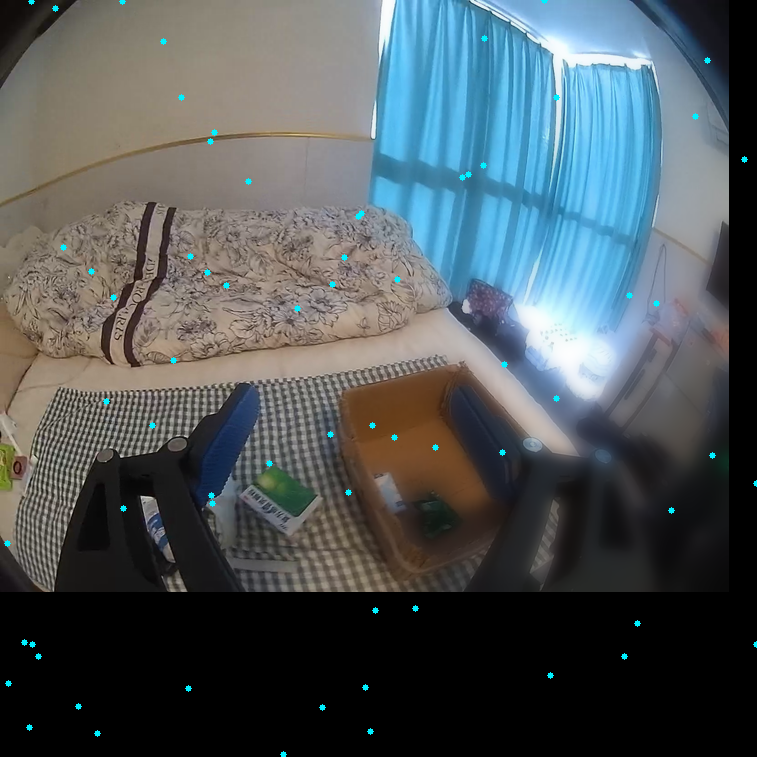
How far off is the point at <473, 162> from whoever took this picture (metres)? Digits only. 1.520
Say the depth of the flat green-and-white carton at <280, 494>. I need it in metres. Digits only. 0.318
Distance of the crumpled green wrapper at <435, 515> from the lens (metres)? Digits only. 0.323
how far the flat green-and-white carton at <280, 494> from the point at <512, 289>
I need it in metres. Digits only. 2.398
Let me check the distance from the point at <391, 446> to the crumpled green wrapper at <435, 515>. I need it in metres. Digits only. 0.165
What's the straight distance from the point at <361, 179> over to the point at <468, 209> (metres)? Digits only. 0.827
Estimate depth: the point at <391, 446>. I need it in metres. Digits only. 0.469
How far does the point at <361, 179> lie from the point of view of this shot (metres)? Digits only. 1.335
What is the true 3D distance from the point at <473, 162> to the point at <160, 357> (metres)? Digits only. 1.922
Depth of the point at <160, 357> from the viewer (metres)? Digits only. 0.600
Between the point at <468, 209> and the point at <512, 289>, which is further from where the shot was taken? point at <512, 289>
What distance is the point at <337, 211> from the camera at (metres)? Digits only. 1.035
